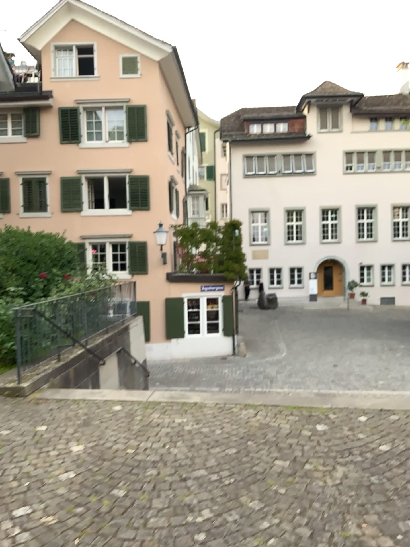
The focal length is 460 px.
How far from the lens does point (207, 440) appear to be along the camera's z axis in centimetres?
402

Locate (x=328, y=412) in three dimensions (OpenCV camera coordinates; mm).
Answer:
(1240, 1416, 4641)

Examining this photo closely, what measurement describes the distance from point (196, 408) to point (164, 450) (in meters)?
1.06

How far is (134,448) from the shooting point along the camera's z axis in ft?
12.6

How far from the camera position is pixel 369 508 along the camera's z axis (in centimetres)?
293

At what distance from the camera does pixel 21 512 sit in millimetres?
2900

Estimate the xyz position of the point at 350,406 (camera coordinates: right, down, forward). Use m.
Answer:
(1.50, 1.39, 4.78)

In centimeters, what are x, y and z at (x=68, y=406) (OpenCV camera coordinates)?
(-146, 142, 489)

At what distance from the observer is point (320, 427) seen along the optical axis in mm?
4262

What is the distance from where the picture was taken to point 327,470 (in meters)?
3.46

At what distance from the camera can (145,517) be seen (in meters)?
2.87

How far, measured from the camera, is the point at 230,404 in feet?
16.1

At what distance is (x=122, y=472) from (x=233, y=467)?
2.74 ft

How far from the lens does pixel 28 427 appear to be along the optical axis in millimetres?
4316
